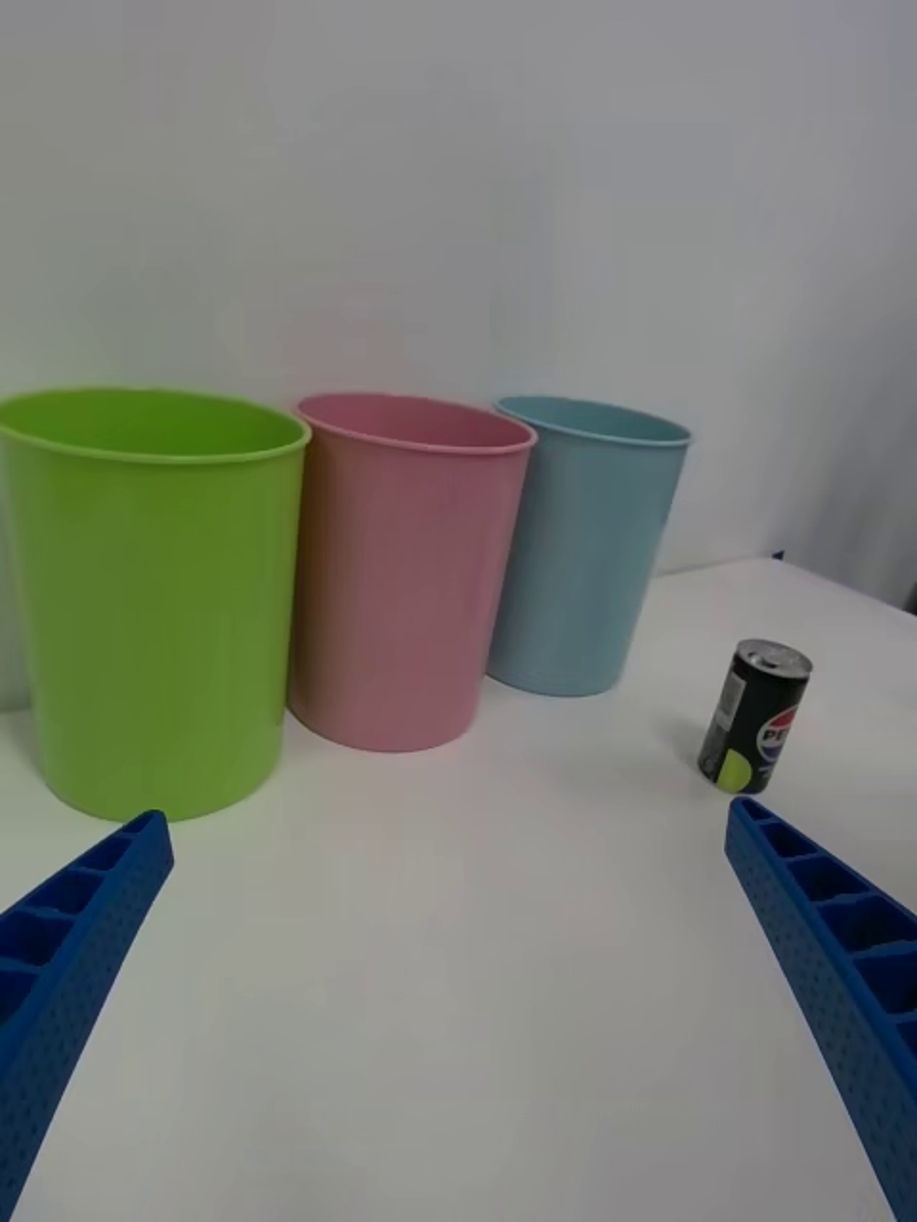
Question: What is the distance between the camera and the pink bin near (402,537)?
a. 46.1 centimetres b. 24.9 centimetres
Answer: a. 46.1 centimetres

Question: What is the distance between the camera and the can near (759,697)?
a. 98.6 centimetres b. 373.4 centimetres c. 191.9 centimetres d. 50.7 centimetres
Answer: d. 50.7 centimetres

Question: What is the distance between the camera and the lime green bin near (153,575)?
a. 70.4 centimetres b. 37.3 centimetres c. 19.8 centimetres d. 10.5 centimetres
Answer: b. 37.3 centimetres

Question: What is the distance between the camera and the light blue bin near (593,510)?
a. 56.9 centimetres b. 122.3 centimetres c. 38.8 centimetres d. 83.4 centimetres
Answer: a. 56.9 centimetres

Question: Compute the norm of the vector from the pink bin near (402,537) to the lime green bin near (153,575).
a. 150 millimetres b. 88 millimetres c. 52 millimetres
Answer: a. 150 millimetres

